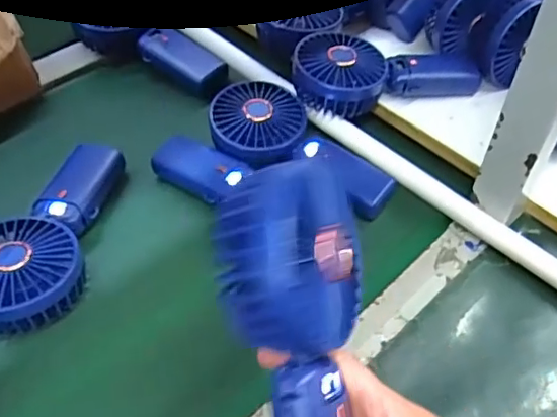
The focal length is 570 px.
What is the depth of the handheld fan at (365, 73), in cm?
58.0
